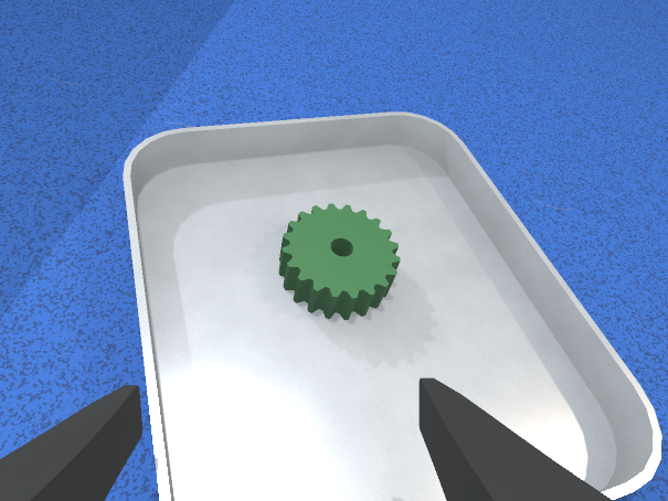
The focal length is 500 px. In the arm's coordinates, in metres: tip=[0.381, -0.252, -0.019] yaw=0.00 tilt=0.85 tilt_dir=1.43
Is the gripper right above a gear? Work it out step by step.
Gear: pixel (332, 273)
Going straight down, the gripper lands at: (264, 469)
Error right in the picture ~ 0.026 m
Error up in the picture ~ 0.077 m
Picture right, in the arm's axes = (cos(yaw), sin(yaw)) = (cos(0.00), sin(0.00)) = (1.000, 0.000)
Picture up, in the arm's axes = (-sin(yaw), cos(yaw)) = (0.000, 1.000)
Move = error right * picture right + error up * picture up = 0.026 * (1.000, 0.000) + 0.077 * (0.000, 1.000) = (0.026, 0.077) m
New position = tip + move = (0.381, -0.252) + (0.026, 0.077) = (0.407, -0.175) m
Length of the move = sqrt(0.026**2 + 0.077**2) = 0.081 m
Lined up (within 0.02 m)? 0.081 >= 0.02, so no
